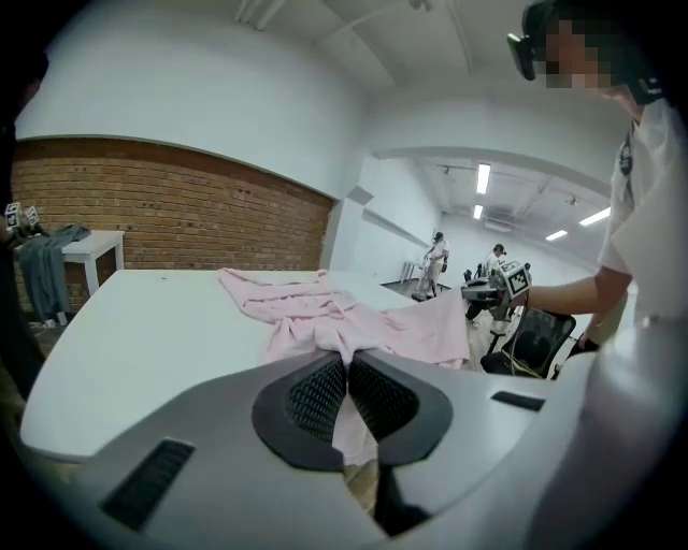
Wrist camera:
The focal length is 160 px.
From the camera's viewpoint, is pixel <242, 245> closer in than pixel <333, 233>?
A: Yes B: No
A
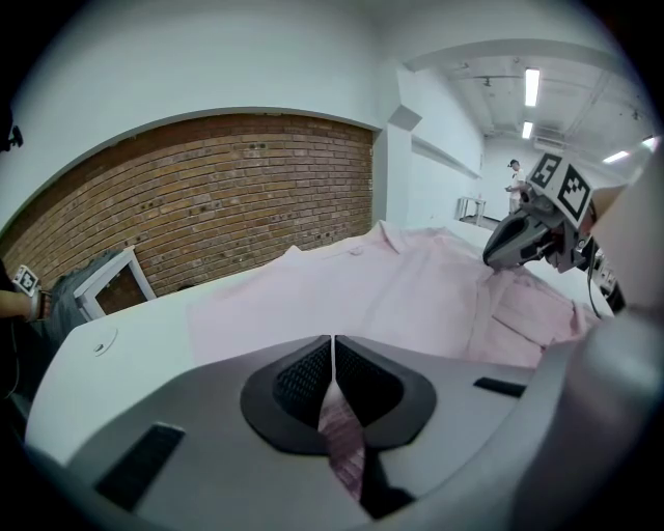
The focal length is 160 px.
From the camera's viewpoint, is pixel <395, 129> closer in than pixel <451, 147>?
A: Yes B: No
A
